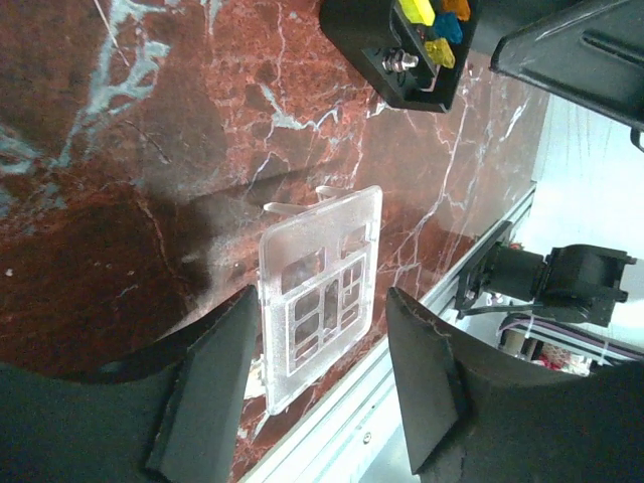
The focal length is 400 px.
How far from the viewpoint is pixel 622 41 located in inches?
6.16

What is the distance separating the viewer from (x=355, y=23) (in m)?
0.149

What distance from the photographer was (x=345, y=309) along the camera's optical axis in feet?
0.639

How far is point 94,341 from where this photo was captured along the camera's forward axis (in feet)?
0.382

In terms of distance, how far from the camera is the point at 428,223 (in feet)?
1.048

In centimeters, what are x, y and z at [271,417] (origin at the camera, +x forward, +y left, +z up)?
(20.6, 2.7, -9.2)

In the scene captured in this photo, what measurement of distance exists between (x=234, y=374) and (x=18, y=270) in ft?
0.201

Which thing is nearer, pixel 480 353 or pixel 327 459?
pixel 480 353

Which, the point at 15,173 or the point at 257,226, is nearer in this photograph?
the point at 15,173

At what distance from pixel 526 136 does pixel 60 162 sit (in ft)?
1.900

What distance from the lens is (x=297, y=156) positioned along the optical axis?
168mm

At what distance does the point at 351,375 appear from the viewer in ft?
0.899

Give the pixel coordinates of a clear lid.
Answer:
(322, 292)

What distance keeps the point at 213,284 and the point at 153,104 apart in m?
0.067

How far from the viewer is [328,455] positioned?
27.1 centimetres

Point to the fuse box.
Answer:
[403,50]

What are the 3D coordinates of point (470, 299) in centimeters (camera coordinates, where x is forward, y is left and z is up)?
(45.8, -17.2, -6.6)
